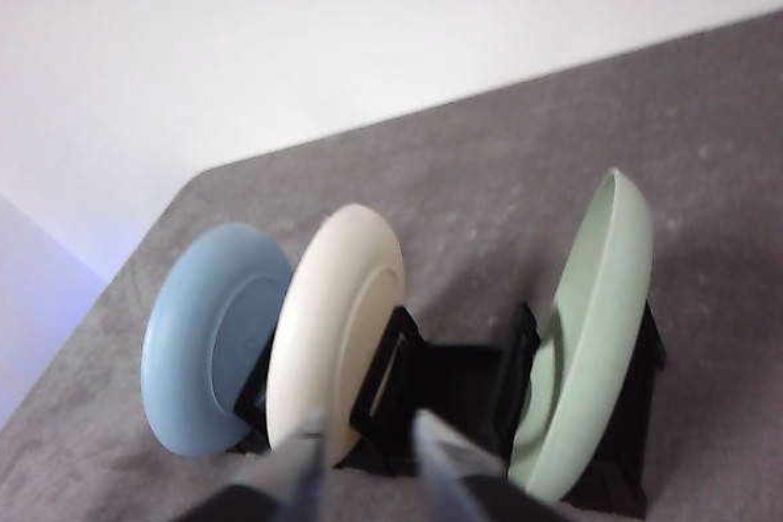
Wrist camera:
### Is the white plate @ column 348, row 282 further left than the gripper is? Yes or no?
yes

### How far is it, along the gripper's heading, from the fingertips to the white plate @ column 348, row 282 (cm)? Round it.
23 cm

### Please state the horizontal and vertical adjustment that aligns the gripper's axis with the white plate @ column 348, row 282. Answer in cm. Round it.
1 cm to the left and 4 cm down

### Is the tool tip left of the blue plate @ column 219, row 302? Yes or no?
no

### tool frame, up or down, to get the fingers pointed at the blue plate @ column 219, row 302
down

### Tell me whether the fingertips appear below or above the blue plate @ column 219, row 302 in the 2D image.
below

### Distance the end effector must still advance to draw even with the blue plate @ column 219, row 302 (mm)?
332 mm

